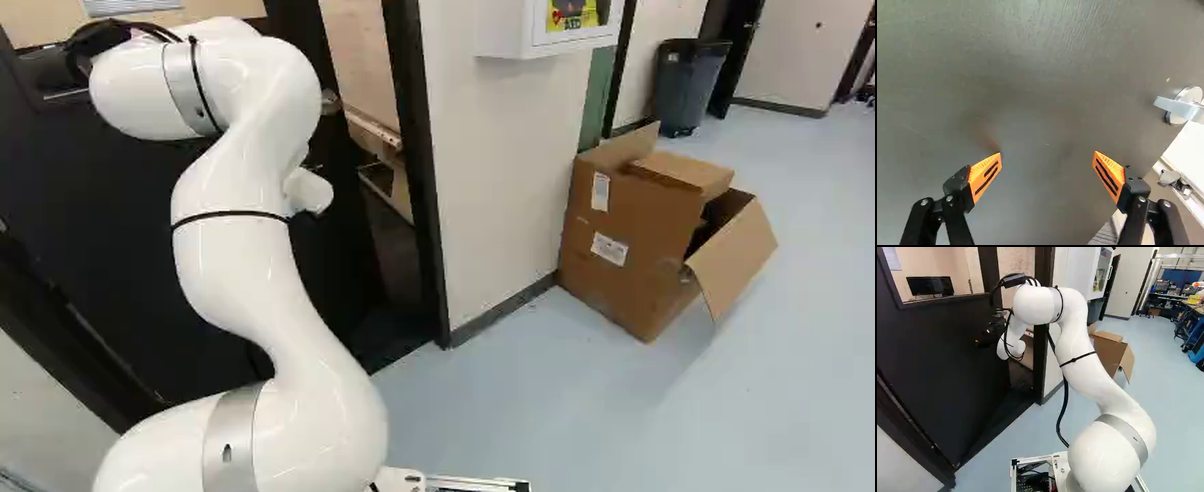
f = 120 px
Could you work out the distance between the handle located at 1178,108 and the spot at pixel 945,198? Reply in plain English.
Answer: The handle located at 1178,108 and the spot at pixel 945,198 sit about 299 millimeters from each other.
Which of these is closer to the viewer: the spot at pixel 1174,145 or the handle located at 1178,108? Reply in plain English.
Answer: Of the spot at pixel 1174,145 and the handle located at 1178,108, the shallower in depth is the handle located at 1178,108.
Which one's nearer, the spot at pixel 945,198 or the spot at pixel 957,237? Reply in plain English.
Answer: Of the spot at pixel 945,198 and the spot at pixel 957,237, the one in front from the camera's view is the spot at pixel 957,237.
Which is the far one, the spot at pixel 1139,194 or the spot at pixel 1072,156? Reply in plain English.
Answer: Looking at the spot at pixel 1139,194 and the spot at pixel 1072,156, the one further back is the spot at pixel 1072,156.
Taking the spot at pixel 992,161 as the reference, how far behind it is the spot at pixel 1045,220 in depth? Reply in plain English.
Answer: The distance from the camera to the spot at pixel 1045,220 minus the distance to the spot at pixel 992,161 comes out to 115 millimeters.
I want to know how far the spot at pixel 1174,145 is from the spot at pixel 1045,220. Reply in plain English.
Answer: From the spot at pixel 1174,145 to the spot at pixel 1045,220 it is 776 millimeters.
